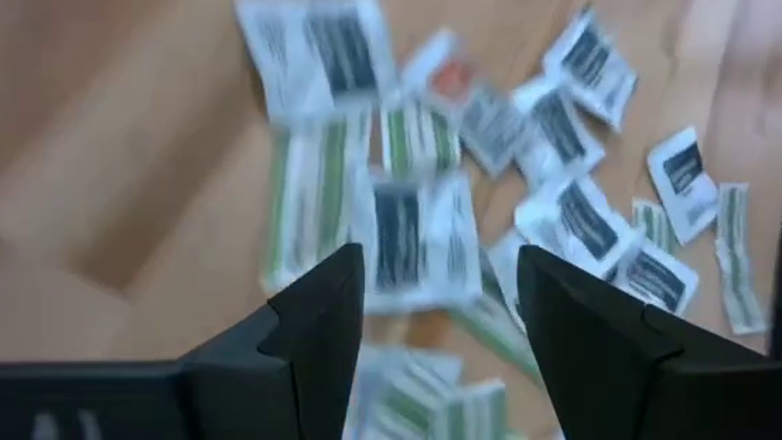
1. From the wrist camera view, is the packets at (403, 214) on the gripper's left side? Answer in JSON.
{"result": true}
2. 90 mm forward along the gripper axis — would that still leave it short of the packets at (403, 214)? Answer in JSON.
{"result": false}
